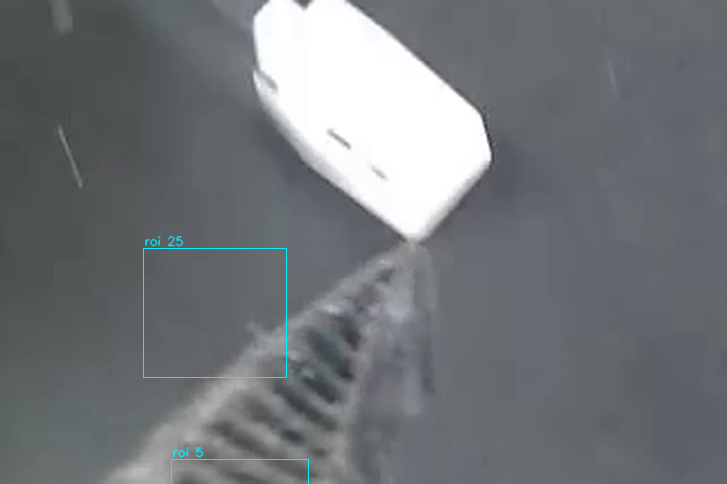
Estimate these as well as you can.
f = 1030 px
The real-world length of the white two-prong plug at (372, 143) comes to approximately 6 cm.
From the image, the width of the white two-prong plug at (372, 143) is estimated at 3 cm.
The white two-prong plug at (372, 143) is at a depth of 23 cm.
